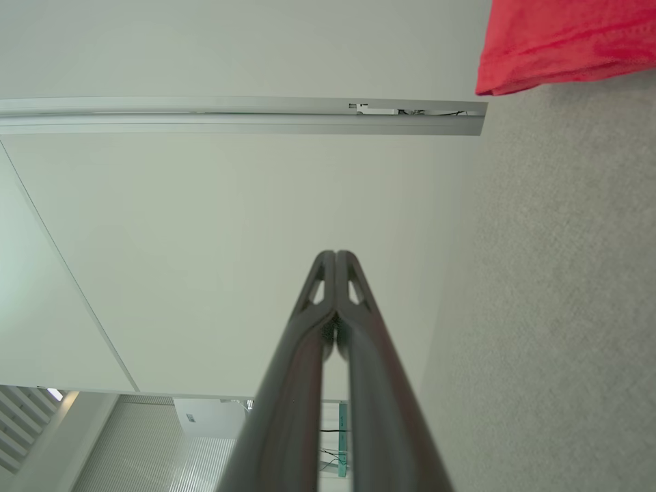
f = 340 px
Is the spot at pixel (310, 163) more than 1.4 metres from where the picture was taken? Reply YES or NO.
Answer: NO
